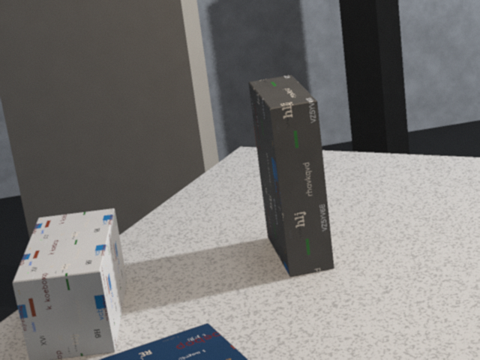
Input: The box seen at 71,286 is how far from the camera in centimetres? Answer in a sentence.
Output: The depth at the box seen at 71,286 is 83.8 cm.
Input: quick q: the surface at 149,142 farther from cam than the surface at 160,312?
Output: yes
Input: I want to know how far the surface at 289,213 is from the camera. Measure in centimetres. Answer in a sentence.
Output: Measured from the camera, the surface at 289,213 is 92.9 cm away.
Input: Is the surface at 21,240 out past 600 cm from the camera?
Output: no
